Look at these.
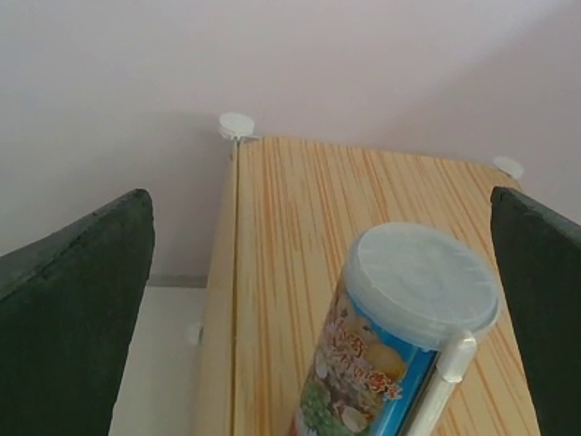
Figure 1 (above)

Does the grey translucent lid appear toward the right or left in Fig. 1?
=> Right.
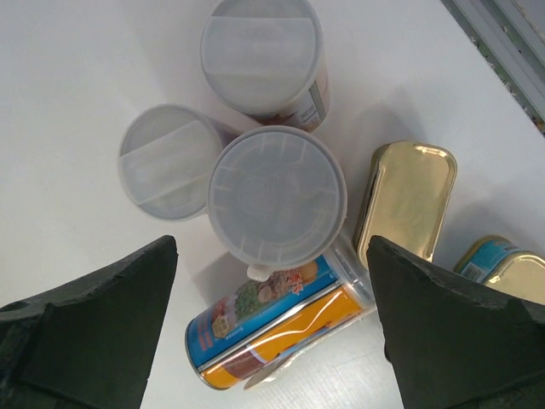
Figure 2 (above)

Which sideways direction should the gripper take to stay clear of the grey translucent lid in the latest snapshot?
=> Right.
